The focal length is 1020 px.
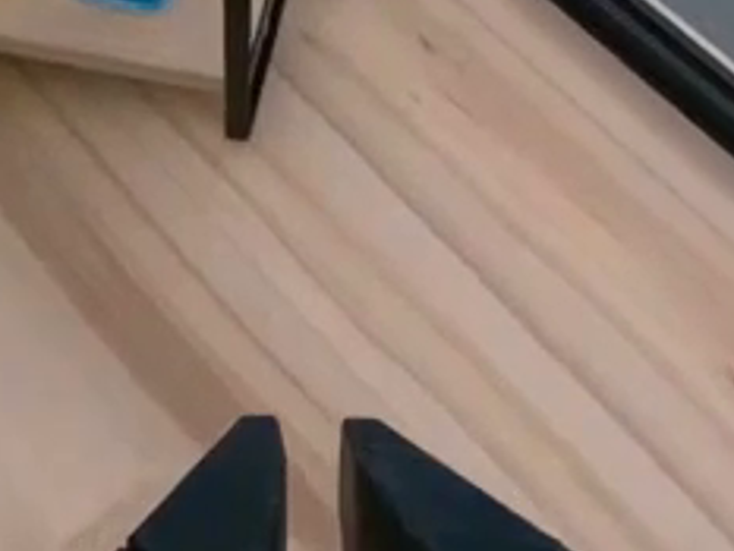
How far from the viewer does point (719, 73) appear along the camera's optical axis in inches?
19.39

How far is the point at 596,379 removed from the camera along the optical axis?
44.4cm

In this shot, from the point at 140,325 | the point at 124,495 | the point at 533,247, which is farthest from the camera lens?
the point at 533,247

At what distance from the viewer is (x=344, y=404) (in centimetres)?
42.7

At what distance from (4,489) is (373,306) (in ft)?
0.562

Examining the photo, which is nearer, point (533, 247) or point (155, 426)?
point (155, 426)

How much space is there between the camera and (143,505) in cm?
40.1

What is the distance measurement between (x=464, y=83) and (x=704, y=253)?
0.132 m

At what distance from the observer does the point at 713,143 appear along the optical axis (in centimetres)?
49.7

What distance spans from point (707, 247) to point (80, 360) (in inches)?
10.94

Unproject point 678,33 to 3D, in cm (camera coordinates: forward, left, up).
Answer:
(49.9, -14.2, 11.2)

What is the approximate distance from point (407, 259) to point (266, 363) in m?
0.079

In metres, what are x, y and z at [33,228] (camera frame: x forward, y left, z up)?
(0.443, 0.150, 0.021)

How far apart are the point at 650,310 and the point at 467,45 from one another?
0.499 feet

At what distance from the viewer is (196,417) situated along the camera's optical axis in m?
0.417

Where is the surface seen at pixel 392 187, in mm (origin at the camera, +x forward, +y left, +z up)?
(470, -10, 40)

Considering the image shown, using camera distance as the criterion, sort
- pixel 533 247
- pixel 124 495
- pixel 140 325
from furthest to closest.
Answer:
pixel 533 247 > pixel 140 325 > pixel 124 495

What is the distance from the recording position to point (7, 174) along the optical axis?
1.483ft

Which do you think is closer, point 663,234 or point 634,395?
point 634,395

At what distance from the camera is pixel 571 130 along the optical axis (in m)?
0.492

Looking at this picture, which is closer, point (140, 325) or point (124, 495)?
point (124, 495)

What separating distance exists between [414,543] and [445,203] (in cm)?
39.4

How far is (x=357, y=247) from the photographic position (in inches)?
17.96
